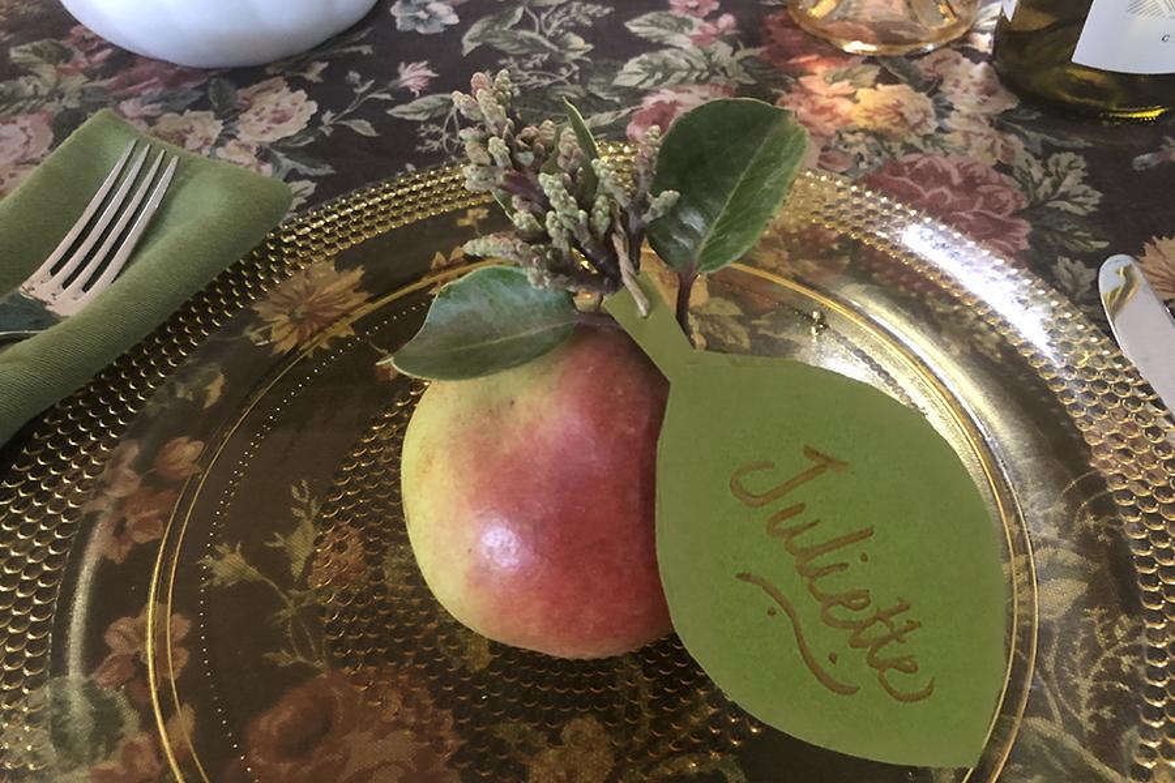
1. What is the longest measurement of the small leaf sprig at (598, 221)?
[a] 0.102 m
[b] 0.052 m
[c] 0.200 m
a
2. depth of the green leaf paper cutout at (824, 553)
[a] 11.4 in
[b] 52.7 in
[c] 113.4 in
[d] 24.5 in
a
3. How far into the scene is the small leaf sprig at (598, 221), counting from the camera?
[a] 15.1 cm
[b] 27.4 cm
b
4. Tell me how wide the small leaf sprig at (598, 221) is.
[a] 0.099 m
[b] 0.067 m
b
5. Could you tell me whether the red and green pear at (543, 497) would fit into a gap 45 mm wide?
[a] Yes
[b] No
b
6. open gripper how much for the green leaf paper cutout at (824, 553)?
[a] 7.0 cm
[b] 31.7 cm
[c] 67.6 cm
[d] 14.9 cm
a
